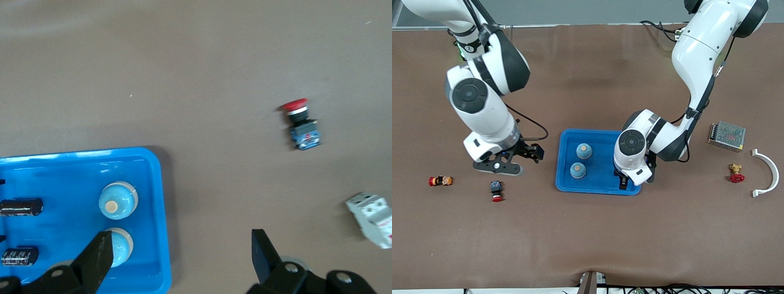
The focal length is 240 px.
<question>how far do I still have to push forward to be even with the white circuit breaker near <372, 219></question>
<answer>7.1 in</answer>
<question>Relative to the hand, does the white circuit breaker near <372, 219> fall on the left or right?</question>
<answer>right</answer>
